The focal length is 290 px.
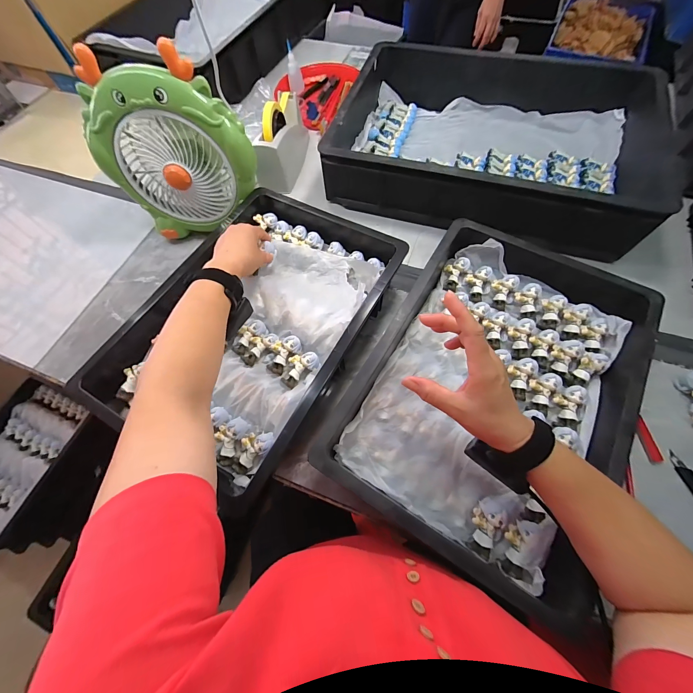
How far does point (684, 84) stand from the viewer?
0.64 meters

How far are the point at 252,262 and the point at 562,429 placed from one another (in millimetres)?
472

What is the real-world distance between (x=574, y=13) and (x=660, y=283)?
170.1 cm

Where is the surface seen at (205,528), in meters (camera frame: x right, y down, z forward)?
(-0.100, 0.128, 0.207)

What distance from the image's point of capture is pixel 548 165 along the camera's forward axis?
0.60 meters

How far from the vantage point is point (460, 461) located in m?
0.38

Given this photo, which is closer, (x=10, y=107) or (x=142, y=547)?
(x=142, y=547)

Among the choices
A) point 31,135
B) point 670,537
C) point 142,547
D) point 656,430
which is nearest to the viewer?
point 142,547

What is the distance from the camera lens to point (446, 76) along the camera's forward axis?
0.67 m

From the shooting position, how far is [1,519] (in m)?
0.99

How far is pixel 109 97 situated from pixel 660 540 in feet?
2.60

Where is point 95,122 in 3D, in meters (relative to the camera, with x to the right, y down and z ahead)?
(-0.377, -0.336, 0.440)

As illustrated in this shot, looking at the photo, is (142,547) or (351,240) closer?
(142,547)

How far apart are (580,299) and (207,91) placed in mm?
648

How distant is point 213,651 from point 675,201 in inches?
28.51

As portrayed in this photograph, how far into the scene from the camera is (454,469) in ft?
1.24

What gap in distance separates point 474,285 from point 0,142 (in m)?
1.37

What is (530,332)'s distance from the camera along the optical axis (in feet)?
1.43

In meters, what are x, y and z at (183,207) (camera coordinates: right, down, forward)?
(-0.312, -0.267, 0.562)

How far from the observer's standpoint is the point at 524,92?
646mm

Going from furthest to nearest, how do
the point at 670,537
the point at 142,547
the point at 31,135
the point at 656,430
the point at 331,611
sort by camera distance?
the point at 31,135 > the point at 656,430 > the point at 670,537 > the point at 331,611 > the point at 142,547

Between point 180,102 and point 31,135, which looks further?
point 31,135

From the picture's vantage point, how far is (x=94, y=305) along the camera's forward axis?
22.36 inches
